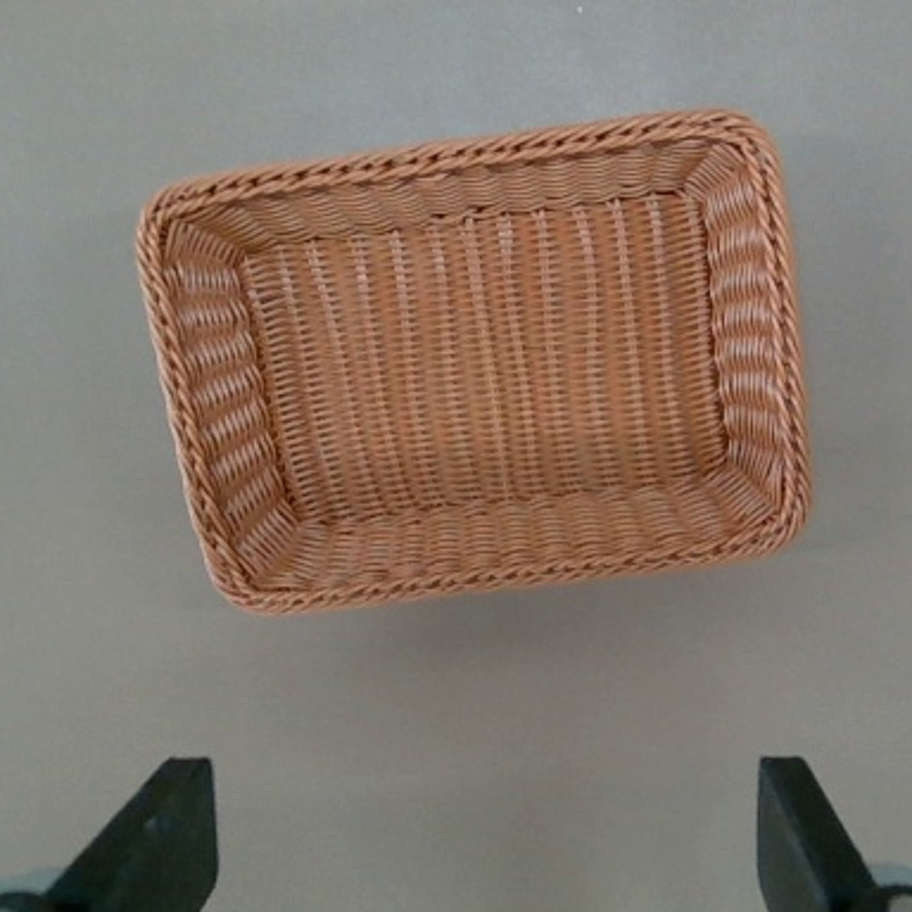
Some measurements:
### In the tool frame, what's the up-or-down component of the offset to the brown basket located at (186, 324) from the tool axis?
Up 9 centimetres

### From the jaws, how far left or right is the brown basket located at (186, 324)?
Left 19 centimetres

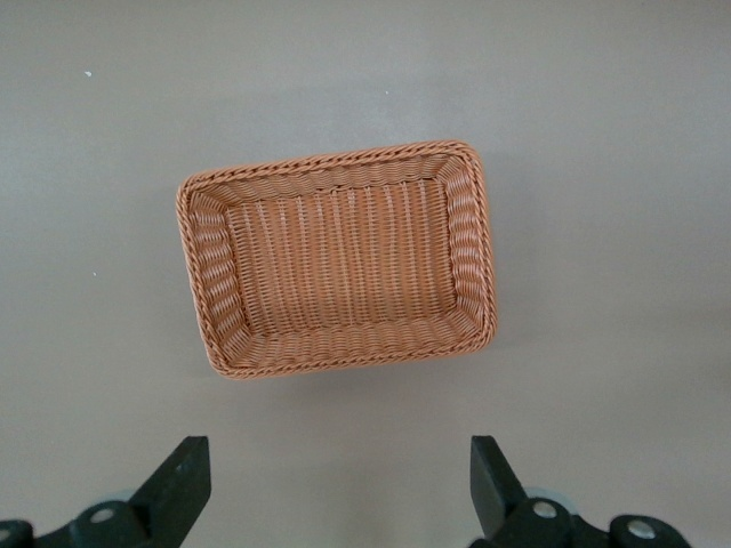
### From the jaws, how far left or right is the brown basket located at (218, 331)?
Left 17 centimetres

